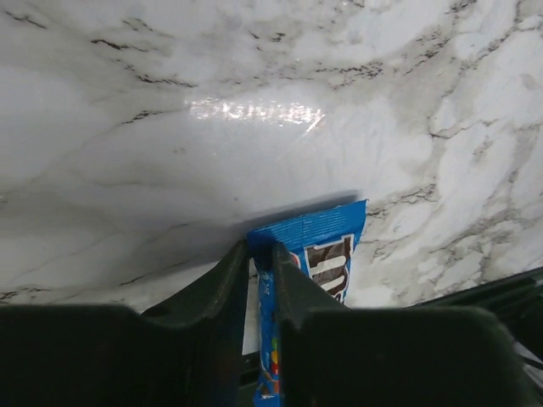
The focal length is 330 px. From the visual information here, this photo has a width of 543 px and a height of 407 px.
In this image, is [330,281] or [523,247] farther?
[523,247]

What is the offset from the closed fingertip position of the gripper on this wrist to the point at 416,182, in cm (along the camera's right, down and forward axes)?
(8.6, -3.3, 3.7)

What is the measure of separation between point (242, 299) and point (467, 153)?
0.160 metres

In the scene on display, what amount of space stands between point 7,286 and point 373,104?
154 millimetres

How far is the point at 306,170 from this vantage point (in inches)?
5.69

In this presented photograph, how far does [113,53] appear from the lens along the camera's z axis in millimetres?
90

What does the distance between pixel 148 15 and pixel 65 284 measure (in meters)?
0.097

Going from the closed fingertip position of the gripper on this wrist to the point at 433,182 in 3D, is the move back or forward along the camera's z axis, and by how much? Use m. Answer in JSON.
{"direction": "forward", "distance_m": 0.045}

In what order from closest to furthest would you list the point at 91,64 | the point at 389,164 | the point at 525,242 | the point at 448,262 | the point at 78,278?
the point at 91,64 < the point at 78,278 < the point at 389,164 < the point at 448,262 < the point at 525,242

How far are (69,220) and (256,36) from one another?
8.5cm

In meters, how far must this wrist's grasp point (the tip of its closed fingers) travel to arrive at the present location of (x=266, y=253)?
0.004

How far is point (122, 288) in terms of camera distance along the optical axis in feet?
0.441

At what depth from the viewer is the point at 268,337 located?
176 mm

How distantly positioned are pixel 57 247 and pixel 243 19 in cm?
9.7

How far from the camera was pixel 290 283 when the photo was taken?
0.096 m

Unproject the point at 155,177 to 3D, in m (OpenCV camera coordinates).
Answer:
(-0.041, -0.010, 0.115)

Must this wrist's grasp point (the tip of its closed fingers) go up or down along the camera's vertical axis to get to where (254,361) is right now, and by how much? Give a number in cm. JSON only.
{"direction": "down", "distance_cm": 8.1}

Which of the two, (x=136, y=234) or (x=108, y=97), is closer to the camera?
(x=108, y=97)

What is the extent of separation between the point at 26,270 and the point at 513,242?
0.369 metres

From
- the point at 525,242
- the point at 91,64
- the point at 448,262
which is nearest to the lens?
the point at 91,64

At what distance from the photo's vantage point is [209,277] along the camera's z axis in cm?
10.0

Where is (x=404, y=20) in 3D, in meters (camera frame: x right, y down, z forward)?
(0.050, -0.071, 0.125)

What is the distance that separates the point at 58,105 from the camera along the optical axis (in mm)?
91

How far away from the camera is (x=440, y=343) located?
0.032 meters

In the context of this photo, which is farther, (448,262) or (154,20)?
(448,262)

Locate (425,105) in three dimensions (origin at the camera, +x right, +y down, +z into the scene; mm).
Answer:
(72, -48, 156)

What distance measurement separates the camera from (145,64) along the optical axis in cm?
9.5
